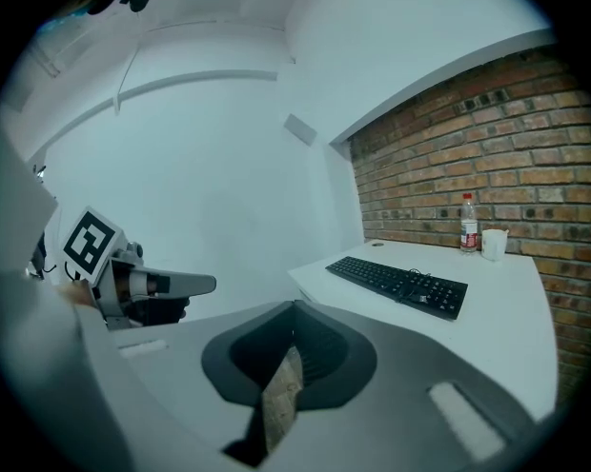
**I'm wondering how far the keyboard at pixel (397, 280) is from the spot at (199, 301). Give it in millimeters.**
Approximately 975 mm.

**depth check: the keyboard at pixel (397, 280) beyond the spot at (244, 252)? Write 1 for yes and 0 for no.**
0

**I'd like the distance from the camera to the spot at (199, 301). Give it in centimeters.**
It's 72.9 cm away.

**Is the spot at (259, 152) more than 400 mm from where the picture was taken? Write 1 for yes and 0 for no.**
1

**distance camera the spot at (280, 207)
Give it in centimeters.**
That's 86.6 cm.

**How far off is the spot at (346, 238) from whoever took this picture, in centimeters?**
Roughly 89.0 cm.

